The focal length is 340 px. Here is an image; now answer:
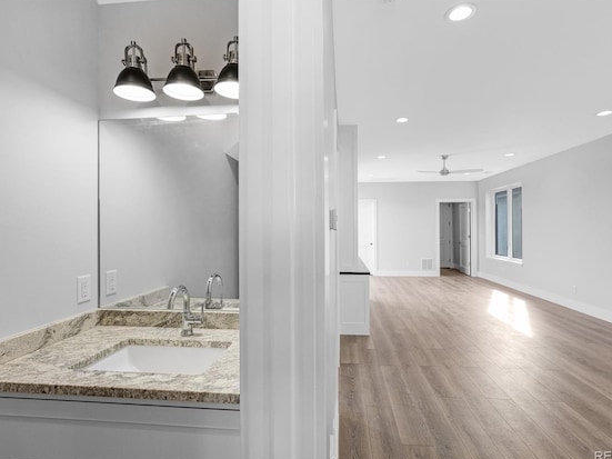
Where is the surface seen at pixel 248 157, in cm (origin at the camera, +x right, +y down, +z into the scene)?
(-9, -11, 53)

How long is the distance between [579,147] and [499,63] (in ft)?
11.6

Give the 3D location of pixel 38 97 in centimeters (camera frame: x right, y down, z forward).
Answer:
(-103, -51, 132)

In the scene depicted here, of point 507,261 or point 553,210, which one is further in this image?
point 507,261

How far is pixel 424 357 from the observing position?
320 centimetres

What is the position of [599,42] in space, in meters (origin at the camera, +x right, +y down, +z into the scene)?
(1.86, -1.19, 2.13)

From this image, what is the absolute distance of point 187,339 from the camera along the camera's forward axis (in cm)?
142

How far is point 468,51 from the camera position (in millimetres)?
2255

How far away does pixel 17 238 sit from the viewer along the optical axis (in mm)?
1242

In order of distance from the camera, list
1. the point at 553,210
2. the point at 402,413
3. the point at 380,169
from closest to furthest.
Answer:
the point at 402,413 < the point at 553,210 < the point at 380,169

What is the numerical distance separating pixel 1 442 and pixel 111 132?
1.26 m

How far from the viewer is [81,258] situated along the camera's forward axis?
5.06ft

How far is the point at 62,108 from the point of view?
144 centimetres

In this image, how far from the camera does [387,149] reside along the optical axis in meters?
5.15

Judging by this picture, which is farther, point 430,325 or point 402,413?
point 430,325

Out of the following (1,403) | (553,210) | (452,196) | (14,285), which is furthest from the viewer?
(452,196)

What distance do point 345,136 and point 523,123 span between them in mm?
2021

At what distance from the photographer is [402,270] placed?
8614mm

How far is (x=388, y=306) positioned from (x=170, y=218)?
439 cm

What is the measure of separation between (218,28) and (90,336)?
150 cm

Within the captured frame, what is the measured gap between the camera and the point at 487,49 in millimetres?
2221

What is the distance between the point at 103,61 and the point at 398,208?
777cm

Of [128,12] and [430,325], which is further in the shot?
[430,325]
